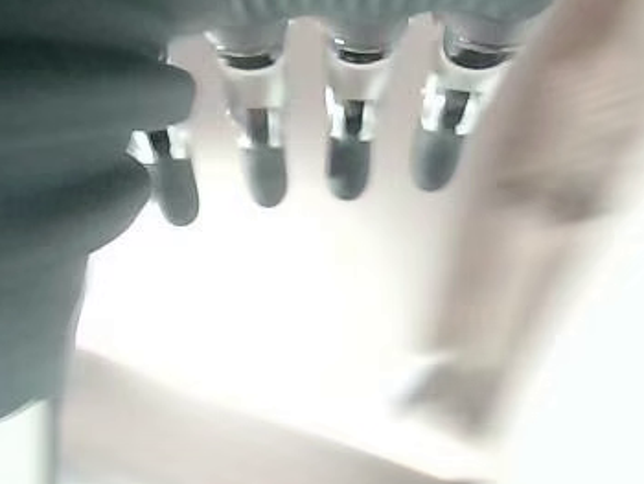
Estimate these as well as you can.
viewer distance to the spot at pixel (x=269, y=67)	15 cm
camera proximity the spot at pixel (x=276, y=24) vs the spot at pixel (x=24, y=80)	The spot at pixel (x=24, y=80)
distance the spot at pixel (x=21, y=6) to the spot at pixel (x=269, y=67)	11 cm
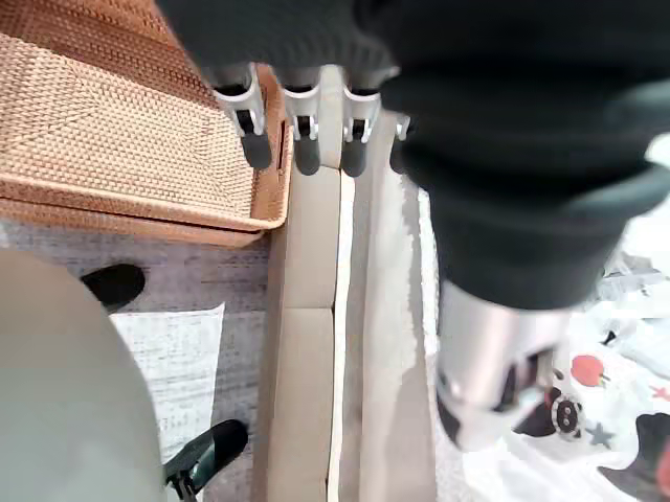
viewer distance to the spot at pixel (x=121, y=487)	14 cm
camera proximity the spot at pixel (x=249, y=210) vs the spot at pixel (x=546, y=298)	The spot at pixel (x=546, y=298)
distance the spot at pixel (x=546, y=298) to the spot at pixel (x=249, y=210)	58 cm
